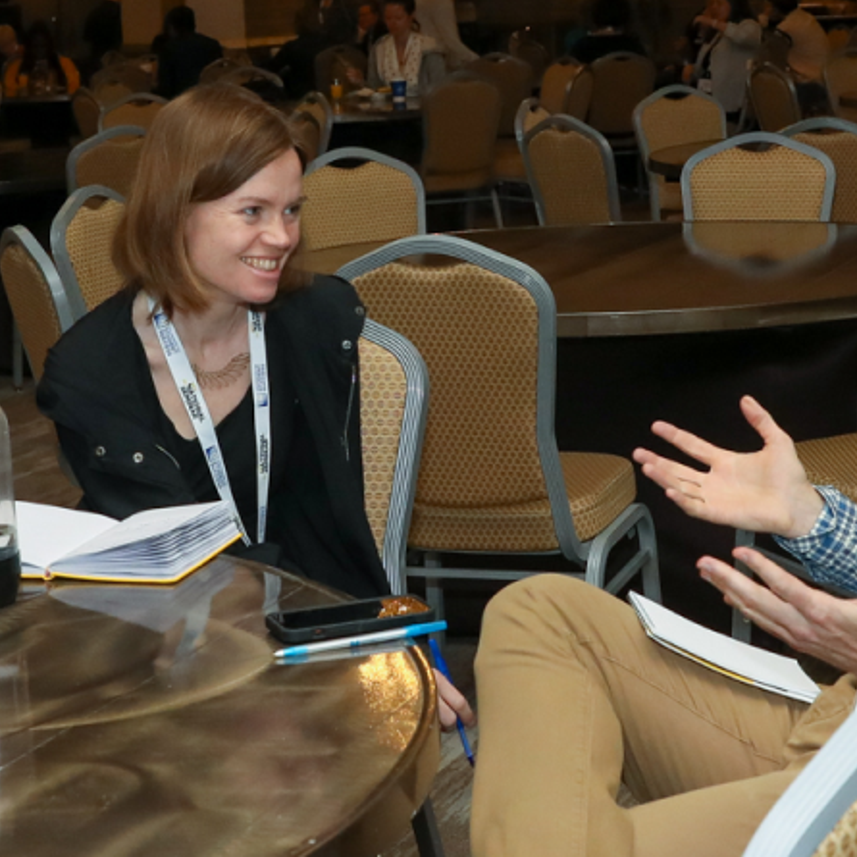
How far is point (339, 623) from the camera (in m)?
1.559
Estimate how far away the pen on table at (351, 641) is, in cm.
154.6
